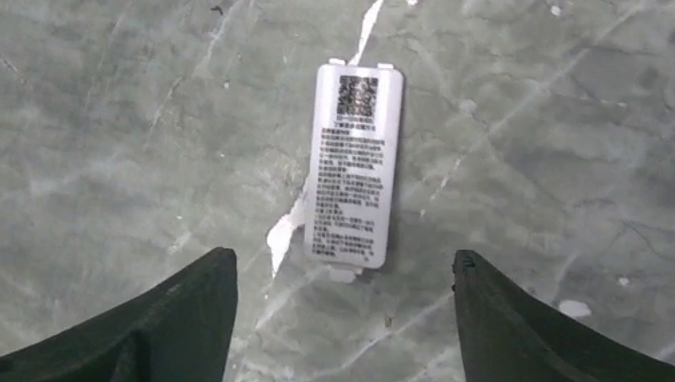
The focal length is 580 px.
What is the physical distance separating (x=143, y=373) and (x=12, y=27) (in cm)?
14.4

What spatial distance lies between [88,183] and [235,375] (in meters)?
0.08

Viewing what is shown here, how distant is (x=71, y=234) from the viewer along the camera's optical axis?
0.653ft

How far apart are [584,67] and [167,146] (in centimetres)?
12.2

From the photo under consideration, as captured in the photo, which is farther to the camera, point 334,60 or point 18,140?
point 18,140

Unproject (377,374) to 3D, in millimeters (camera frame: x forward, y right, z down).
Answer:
(183, 13, 58)

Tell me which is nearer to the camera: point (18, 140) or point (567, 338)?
point (567, 338)

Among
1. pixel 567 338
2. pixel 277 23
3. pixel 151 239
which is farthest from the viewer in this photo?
pixel 151 239

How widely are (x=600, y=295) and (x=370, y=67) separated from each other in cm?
9.1

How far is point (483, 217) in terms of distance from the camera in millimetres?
162

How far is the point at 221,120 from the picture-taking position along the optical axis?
0.17m

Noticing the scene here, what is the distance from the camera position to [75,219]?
19.7 cm

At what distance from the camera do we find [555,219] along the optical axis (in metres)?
0.16

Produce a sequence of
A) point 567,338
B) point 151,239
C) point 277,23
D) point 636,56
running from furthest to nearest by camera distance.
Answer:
point 151,239 → point 277,23 → point 636,56 → point 567,338

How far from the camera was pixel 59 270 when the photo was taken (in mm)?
204

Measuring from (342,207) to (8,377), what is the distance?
110mm

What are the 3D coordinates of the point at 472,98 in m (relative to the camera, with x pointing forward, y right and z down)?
(0.155, 0.036, -0.025)

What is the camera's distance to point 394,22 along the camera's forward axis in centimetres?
15.5

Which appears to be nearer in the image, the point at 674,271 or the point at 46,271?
the point at 674,271

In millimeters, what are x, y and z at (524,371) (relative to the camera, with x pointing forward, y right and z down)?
(77, 25, 24)

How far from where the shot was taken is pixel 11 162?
19.8 cm

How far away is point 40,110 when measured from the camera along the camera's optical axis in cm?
19.0

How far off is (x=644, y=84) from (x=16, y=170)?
7.65 inches
